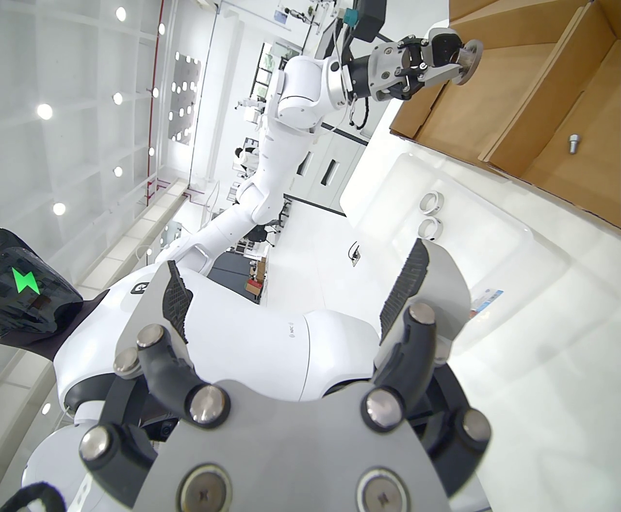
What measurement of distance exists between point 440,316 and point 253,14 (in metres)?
7.599

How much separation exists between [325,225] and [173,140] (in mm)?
5866

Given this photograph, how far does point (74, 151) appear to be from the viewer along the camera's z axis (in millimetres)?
4341

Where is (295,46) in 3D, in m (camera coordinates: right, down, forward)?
(-0.012, -4.884, 5.484)

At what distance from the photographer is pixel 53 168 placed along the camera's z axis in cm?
402.9

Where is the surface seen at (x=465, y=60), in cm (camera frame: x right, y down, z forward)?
(22.4, -24.5, 28.0)

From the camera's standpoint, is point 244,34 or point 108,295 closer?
point 108,295

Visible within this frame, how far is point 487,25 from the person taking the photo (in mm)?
356

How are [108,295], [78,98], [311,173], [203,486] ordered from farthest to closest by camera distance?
1. [78,98]
2. [311,173]
3. [108,295]
4. [203,486]

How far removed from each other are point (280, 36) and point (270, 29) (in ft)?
0.885

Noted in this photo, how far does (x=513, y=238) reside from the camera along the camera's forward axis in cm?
29.7

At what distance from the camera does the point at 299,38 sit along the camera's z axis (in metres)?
5.393

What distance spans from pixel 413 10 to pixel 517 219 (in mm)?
2884

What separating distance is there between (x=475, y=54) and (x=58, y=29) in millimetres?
6048

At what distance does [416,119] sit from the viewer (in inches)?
20.96

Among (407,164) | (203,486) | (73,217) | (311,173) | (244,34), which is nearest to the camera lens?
(203,486)

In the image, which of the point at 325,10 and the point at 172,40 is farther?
the point at 172,40

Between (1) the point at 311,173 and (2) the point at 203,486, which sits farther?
(1) the point at 311,173

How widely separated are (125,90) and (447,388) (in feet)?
23.851

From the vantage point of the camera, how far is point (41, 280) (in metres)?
0.417

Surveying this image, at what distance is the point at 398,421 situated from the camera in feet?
0.172

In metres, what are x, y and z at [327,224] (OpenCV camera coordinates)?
(0.393, -0.289, 3.035)

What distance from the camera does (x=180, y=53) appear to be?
5623mm
